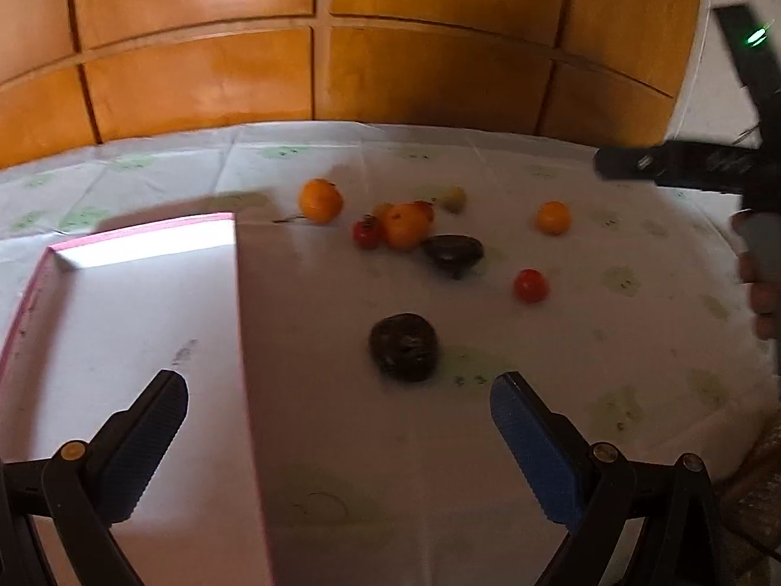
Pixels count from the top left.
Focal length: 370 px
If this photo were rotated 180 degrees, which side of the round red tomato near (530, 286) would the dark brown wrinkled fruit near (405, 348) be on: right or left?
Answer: right
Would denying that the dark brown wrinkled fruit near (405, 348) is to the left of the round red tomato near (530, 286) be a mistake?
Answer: yes
